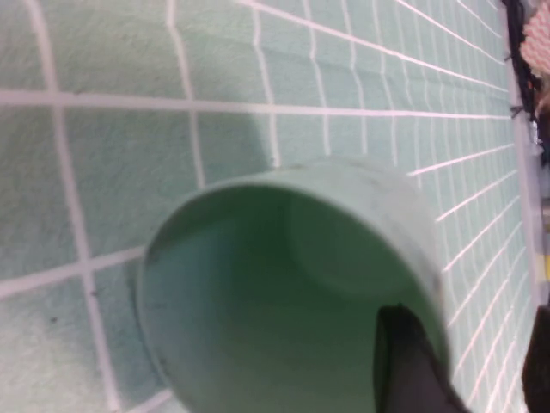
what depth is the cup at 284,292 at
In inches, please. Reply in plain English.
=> The camera sees the cup at 284,292 at a depth of 7in.
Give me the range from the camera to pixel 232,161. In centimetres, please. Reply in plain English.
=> The estimated depth of pixel 232,161 from the camera is 18cm.
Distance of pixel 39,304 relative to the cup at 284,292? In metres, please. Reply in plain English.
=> The Euclidean distance from the cup at 284,292 to pixel 39,304 measures 0.09m.
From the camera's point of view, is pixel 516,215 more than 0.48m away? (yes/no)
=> yes
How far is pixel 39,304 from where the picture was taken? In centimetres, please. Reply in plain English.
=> Pixel 39,304 has a depth from the camera of 11cm.
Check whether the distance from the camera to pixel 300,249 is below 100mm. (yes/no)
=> no
